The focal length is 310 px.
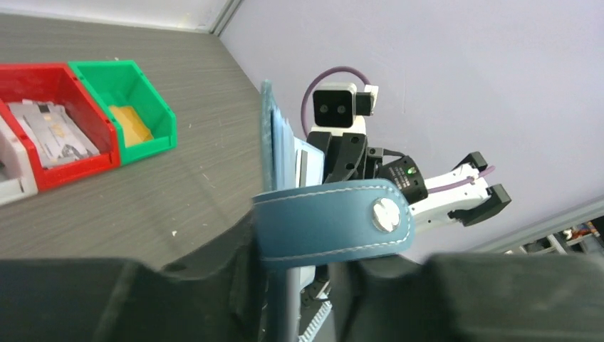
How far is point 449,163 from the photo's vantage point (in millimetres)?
797

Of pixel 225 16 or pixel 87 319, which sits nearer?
pixel 87 319

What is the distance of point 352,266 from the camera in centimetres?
8.3

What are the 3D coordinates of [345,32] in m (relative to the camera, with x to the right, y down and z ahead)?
(0.117, -0.379, 0.827)

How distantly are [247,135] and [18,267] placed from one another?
813 mm

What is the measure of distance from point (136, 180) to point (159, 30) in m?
0.489

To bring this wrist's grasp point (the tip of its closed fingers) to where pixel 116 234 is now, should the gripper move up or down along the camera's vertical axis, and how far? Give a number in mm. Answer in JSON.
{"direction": "down", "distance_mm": 79}

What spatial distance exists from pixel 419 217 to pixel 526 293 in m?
0.461

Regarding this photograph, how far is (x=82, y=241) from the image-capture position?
446 mm

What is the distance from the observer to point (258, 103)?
949 mm

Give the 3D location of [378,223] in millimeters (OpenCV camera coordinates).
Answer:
(21, 14, 83)

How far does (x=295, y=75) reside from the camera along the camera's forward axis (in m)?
0.932

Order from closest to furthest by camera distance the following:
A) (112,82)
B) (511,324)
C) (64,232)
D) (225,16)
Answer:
1. (511,324)
2. (64,232)
3. (112,82)
4. (225,16)

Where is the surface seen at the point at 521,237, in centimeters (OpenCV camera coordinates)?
(54.2, 15.9, 75.1)

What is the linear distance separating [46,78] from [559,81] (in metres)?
0.967

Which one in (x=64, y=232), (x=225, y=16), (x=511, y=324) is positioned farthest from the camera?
(x=225, y=16)

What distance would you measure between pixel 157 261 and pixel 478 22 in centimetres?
81.7

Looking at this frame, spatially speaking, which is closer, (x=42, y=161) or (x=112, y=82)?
(x=42, y=161)

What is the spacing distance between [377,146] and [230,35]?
59.7cm

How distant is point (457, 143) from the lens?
77.5cm

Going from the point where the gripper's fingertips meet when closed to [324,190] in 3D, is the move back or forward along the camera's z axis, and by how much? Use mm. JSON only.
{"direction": "back", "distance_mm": 65}

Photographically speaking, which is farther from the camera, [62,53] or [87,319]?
[62,53]

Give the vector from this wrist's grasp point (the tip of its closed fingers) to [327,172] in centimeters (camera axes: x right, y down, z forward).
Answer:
(2.6, -1.9, 13.2)

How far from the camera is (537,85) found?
2.187 feet

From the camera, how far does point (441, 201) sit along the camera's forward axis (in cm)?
44.4

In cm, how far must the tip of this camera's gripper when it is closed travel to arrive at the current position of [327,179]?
11.5

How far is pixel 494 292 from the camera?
3.2 centimetres
